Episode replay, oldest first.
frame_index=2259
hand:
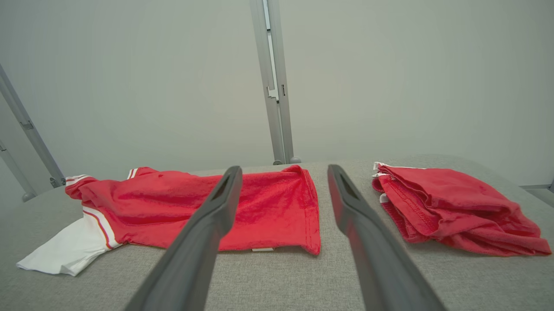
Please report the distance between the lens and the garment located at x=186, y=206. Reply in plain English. The distance between the lens and the garment located at x=186, y=206 is 32.9 centimeters.
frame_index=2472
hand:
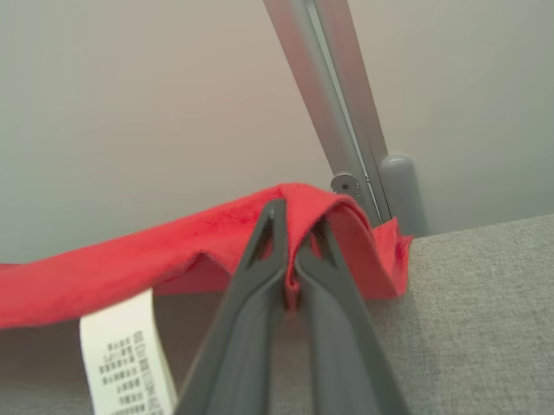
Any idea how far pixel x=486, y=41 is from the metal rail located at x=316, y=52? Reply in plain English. The direct distance between pixel x=486, y=41 and the metal rail located at x=316, y=52 works out to 16.9 centimeters.
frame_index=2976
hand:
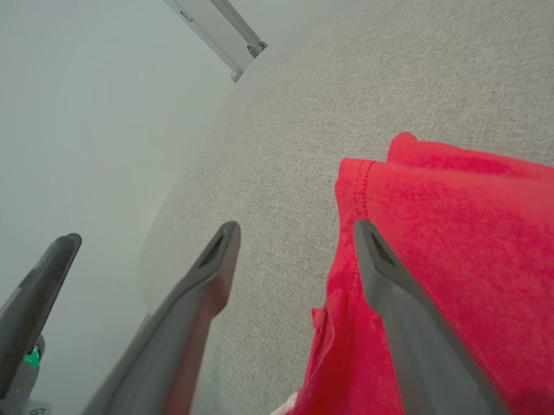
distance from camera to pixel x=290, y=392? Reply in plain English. Pixel x=290, y=392 appears at a camera distance of 17.3 centimeters.
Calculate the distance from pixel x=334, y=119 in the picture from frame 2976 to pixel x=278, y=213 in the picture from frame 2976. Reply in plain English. distance from pixel x=334, y=119 in the picture from frame 2976 to pixel x=278, y=213 in the picture from frame 2976 is roughly 10.3 centimeters
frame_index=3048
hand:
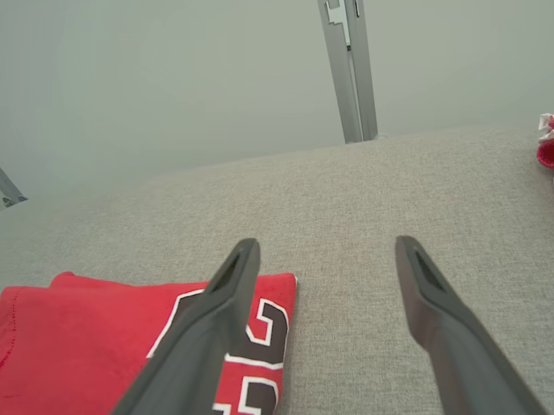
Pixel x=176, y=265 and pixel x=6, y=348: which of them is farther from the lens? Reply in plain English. For pixel x=176, y=265 versus pixel x=6, y=348, the deeper object is pixel x=176, y=265.
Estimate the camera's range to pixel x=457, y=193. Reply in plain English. Pixel x=457, y=193 has a depth from the camera of 27.1 centimeters.
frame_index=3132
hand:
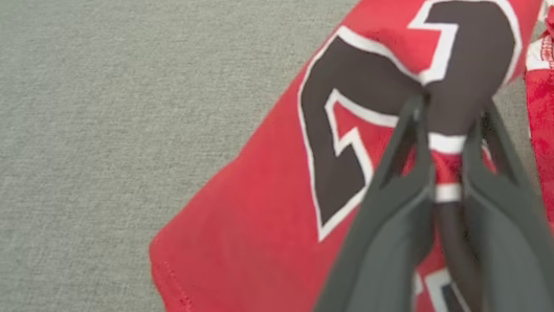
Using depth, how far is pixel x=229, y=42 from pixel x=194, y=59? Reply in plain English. The Euclidean distance from pixel x=229, y=42 to pixel x=194, y=59 measures 2.4 centimeters.
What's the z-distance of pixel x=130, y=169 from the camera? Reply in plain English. From the viewpoint of this photo, pixel x=130, y=169 is 31.8 centimeters away.
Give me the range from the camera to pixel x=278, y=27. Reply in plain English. The range from the camera to pixel x=278, y=27 is 35.2 centimeters.
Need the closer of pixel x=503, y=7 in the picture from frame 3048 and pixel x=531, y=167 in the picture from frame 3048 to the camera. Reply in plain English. Pixel x=503, y=7 in the picture from frame 3048 and pixel x=531, y=167 in the picture from frame 3048 differ in depth, and the closer of them is pixel x=531, y=167 in the picture from frame 3048.
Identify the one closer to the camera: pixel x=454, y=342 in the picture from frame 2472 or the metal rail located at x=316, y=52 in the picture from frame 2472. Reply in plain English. Of pixel x=454, y=342 in the picture from frame 2472 and the metal rail located at x=316, y=52 in the picture from frame 2472, the lower depth value goes to pixel x=454, y=342 in the picture from frame 2472.
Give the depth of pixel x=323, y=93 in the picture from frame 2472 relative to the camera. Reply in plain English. The camera sees pixel x=323, y=93 in the picture from frame 2472 at a depth of 43.6 centimeters.
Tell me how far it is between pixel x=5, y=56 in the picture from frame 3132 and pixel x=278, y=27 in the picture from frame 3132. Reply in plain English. A string stretched from pixel x=5, y=56 in the picture from frame 3132 to pixel x=278, y=27 in the picture from frame 3132 would measure 19.9 centimeters.
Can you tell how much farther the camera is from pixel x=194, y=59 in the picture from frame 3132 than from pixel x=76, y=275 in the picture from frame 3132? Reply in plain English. From the camera, pixel x=194, y=59 in the picture from frame 3132 is more distant than pixel x=76, y=275 in the picture from frame 3132 by 6.2 centimeters.
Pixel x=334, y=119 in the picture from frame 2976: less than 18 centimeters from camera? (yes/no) no
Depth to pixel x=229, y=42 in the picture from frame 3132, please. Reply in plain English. The estimated depth of pixel x=229, y=42 in the picture from frame 3132 from the camera is 35.6 centimeters.
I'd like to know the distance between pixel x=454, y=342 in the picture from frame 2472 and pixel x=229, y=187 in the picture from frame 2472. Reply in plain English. Measured in 3D, the distance from pixel x=454, y=342 in the picture from frame 2472 to pixel x=229, y=187 in the picture from frame 2472 is 40.3 centimeters.
